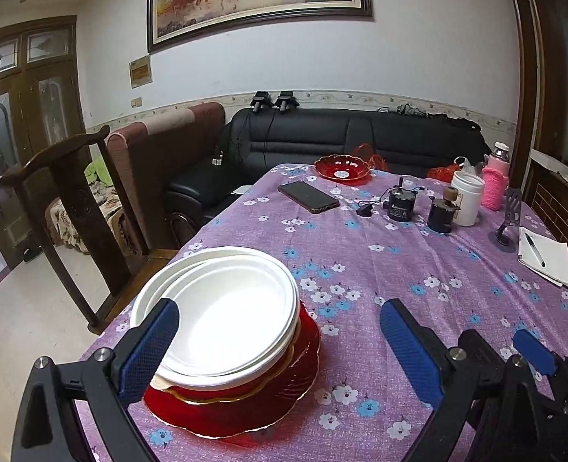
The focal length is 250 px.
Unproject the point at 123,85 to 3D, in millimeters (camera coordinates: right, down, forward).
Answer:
(-1657, -1500, 1866)

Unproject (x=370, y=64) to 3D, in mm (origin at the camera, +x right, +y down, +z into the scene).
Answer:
(591, -1125, 1352)

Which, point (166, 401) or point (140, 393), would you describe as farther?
point (166, 401)

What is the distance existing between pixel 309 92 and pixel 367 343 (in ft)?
5.649

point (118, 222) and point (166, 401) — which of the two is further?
point (118, 222)

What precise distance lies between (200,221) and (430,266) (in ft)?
3.995

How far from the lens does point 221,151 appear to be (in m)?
1.649

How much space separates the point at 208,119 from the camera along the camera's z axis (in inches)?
62.59

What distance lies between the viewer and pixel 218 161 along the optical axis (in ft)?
5.197

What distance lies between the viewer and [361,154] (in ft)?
3.323

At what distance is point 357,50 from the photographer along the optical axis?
1322 millimetres

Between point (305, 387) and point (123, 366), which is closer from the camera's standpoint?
point (123, 366)

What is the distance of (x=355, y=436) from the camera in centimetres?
17.2

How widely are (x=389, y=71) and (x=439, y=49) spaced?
1.422 ft

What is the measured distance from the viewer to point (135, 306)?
0.195 m

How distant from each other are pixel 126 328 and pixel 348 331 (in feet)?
0.956

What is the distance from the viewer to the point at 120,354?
0.213 feet
